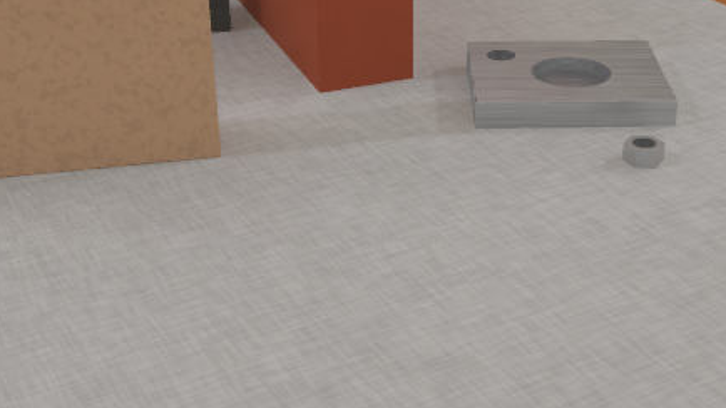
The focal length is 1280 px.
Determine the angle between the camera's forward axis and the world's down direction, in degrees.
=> 62°
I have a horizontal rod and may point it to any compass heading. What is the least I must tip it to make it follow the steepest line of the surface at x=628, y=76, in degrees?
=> 0°
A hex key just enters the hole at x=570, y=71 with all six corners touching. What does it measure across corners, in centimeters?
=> 3.1 centimeters
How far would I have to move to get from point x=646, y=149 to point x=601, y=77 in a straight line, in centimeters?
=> 7.0 centimeters
